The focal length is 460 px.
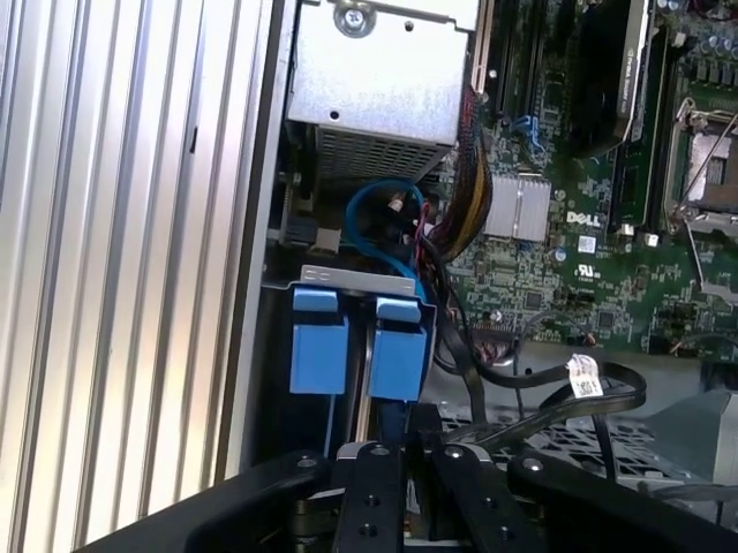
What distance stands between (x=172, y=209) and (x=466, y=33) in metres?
0.233

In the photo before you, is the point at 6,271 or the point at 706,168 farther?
the point at 706,168

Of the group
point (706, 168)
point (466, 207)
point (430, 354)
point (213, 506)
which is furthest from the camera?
point (706, 168)

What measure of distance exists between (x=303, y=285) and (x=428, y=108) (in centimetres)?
8.0

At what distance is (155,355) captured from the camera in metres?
0.317

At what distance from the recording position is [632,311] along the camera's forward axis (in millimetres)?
334

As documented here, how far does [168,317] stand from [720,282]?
0.407 metres

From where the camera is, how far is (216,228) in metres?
0.321

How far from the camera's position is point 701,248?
0.338m

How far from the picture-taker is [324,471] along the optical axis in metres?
0.106

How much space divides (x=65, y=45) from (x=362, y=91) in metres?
0.264

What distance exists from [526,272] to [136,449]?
302 millimetres

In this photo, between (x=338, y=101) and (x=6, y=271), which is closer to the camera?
(x=338, y=101)

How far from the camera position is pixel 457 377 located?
330mm

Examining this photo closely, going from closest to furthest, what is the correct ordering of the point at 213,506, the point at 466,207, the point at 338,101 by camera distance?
the point at 213,506
the point at 338,101
the point at 466,207

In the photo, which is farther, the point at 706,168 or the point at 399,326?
the point at 706,168

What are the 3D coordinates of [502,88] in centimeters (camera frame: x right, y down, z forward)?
(9.0, -13.2, 30.8)

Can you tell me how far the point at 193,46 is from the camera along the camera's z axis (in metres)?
0.317

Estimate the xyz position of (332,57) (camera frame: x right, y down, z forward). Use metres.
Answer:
(-0.013, -0.080, 0.162)

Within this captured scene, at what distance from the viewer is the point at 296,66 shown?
6.32 inches

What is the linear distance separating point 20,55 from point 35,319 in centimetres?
17.7

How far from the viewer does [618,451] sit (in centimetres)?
29.4

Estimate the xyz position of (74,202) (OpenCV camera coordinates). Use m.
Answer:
(-0.201, -0.054, 0.307)
